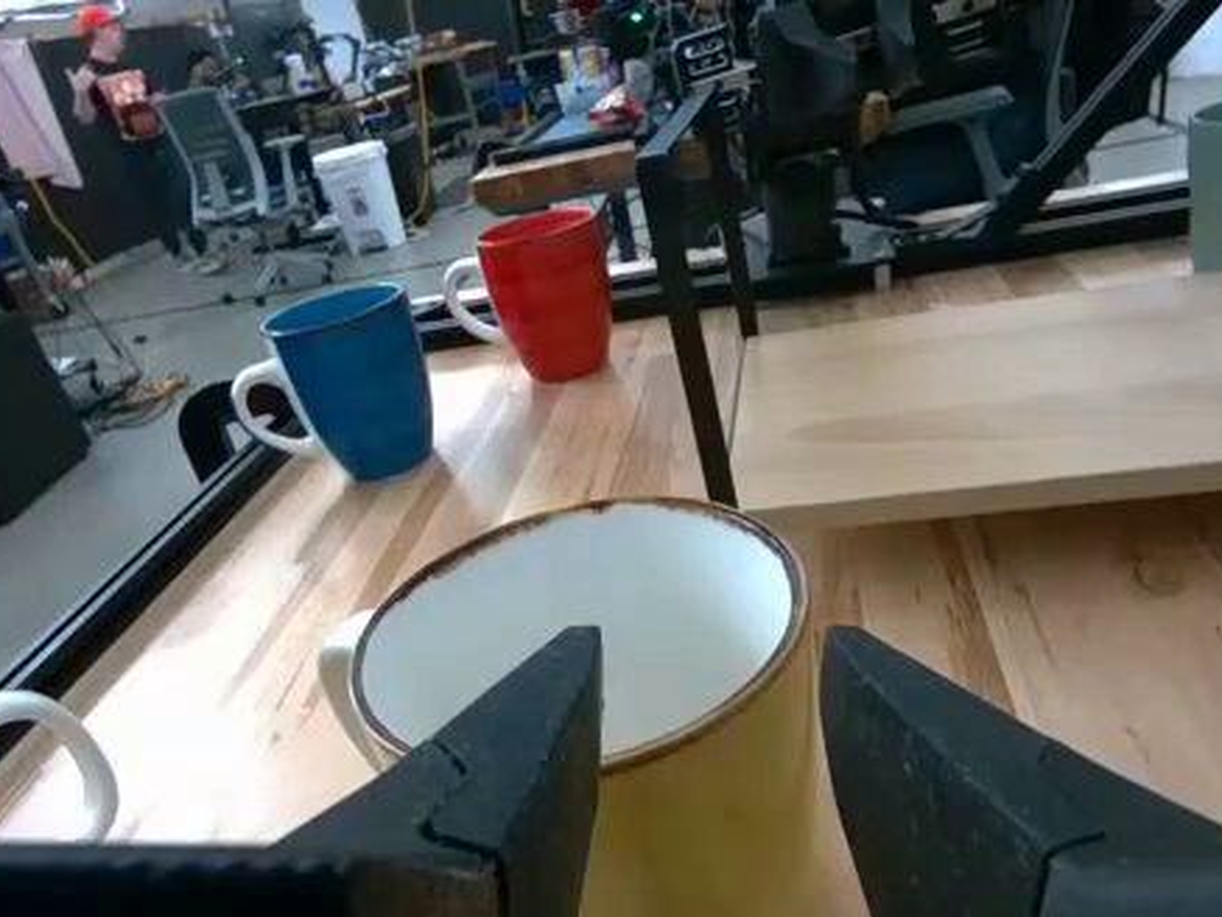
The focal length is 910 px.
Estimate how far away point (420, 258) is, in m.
5.05
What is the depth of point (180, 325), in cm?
484.6
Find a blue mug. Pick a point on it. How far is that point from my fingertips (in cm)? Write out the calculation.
Where the fingertips would meet: pixel (724, 669), depth ~ 11.0 cm
Blue mug: pixel (345, 367), depth ~ 51.6 cm
Forward = object depth - fingertip depth = 51.6 - 11.0 = 40.6 cm
Right of the fingertips ~ -17.8 cm
Down from the fingertips ~ -10.1 cm
Straight-line distance = sqrt(forward**2 + right**2 + down**2) = sqrt(40.6**2 + (-17.8)**2 + (-10.1)**2) = 45.5 cm
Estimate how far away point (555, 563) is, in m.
0.21
